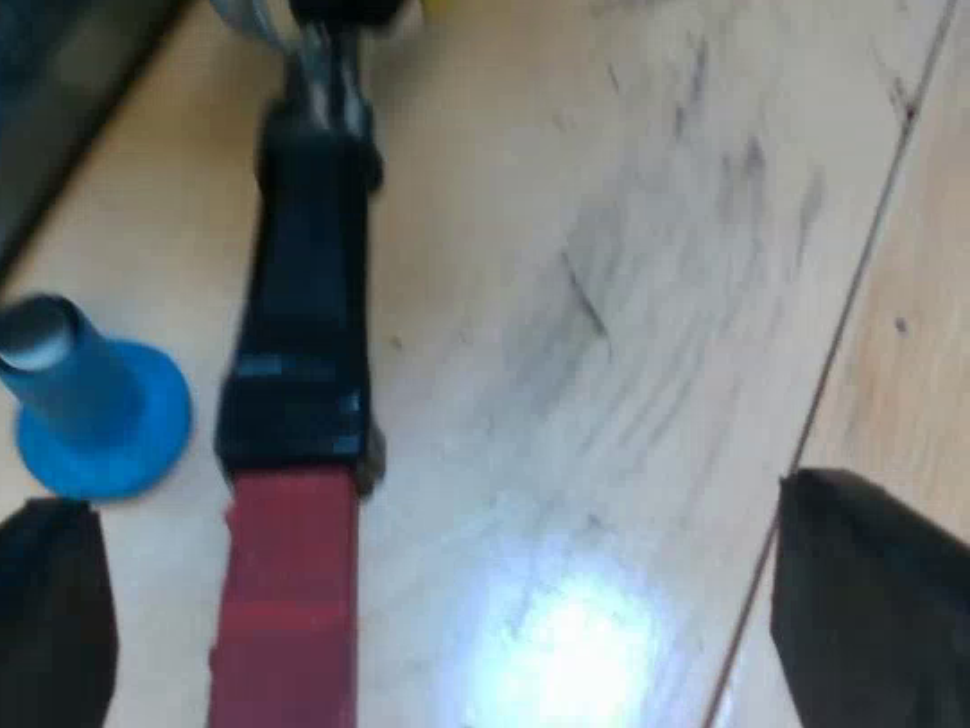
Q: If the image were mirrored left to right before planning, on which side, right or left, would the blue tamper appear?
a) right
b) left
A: a) right
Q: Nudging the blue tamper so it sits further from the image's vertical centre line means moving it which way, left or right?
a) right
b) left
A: b) left
